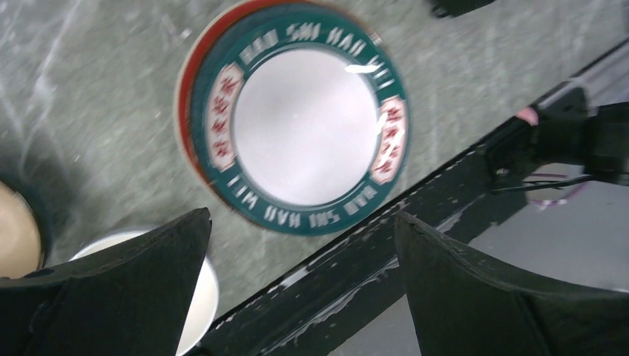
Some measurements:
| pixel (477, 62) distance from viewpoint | 39.8 centimetres |
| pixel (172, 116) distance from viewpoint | 29.1 centimetres |
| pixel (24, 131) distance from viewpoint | 25.5 centimetres |
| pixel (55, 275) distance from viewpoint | 7.4 centimetres |
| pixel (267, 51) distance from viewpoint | 27.5 centimetres |
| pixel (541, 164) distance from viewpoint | 45.0 centimetres |
